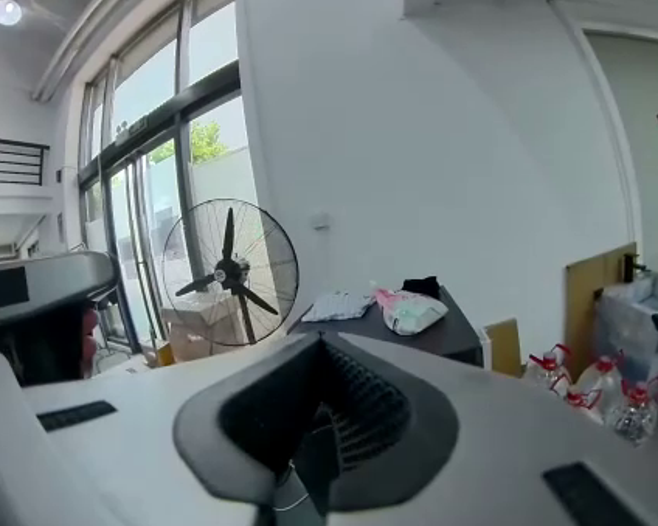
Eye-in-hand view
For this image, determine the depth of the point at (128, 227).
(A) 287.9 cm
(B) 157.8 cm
(A)

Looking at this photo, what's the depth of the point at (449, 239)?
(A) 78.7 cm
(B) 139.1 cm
(B)

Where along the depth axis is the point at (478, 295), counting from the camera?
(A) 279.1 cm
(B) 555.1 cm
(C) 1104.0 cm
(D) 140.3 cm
(D)

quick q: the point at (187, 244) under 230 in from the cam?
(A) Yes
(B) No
(A)

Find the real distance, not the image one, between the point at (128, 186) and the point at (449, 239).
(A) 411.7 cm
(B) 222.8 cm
(A)

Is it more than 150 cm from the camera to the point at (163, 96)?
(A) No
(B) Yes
(B)

